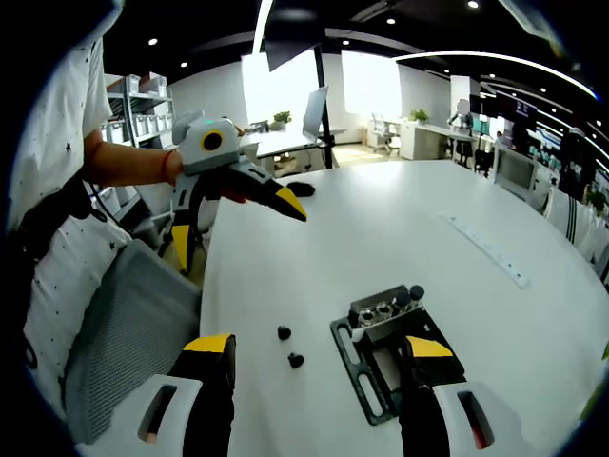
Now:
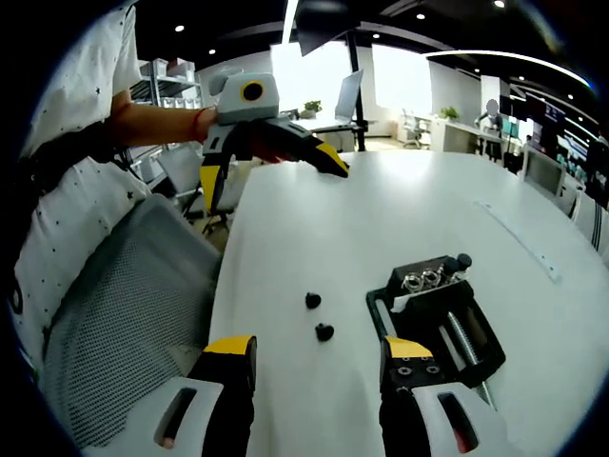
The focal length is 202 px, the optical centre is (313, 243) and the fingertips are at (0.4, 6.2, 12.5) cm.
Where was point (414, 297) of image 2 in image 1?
[369, 328]
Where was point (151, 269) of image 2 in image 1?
[141, 312]
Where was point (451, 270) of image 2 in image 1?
[403, 303]
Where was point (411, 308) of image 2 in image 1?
[367, 339]
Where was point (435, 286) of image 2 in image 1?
[389, 317]
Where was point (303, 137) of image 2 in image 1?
[263, 183]
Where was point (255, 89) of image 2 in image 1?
[215, 139]
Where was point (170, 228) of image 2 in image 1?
[152, 270]
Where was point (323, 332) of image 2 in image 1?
[295, 360]
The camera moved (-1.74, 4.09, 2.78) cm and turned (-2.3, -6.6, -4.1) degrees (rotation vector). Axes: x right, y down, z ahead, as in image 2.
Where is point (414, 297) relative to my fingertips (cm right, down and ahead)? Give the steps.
Same point in image 1: (369, 328)
Lens distortion: too large to triangulate
Depth ≈ 17.0 cm
Right of the camera ≈ 9.5 cm
Down from the camera ≈ 5.1 cm
Offset = (right, down, depth) - fingertips = (9.5, 5.1, 17.0) - (0.4, 6.2, 12.5) = (9.1, -1.1, 4.5) cm
Would the fingertips close on that exact spot? no
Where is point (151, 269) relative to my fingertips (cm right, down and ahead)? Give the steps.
Same point in image 1: (141, 312)
Lens distortion: too large to triangulate
Depth ≈ 20.5 cm
Right of the camera ≈ -21.7 cm
Down from the camera ≈ 3.5 cm
Offset = (right, down, depth) - fingertips = (-21.7, 3.5, 20.5) - (0.4, 6.2, 12.5) = (-22.1, -2.7, 8.0) cm
Would the fingertips close on that exact spot? no
